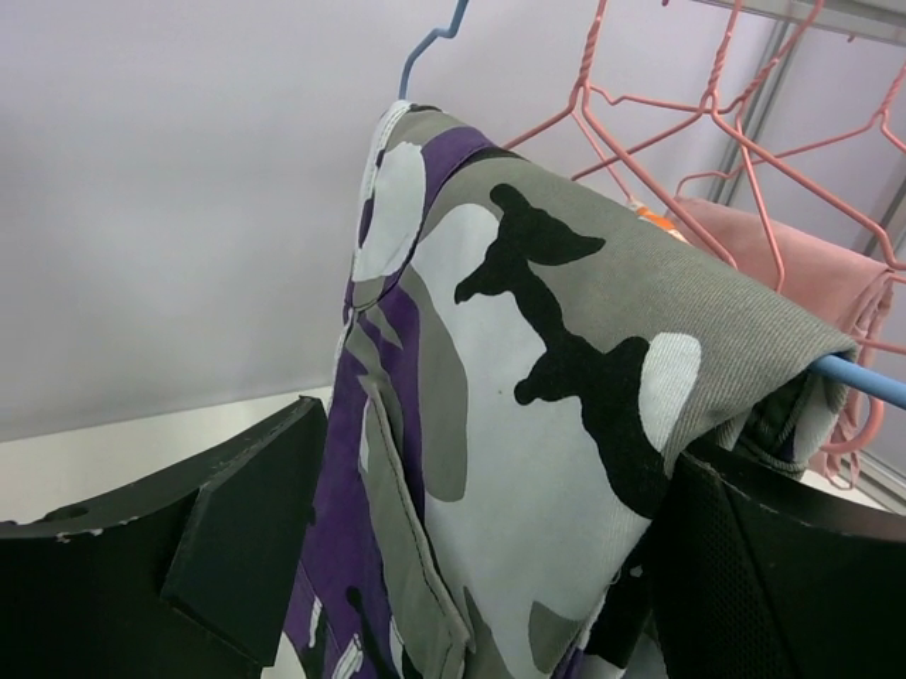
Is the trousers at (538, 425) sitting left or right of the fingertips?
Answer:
Right
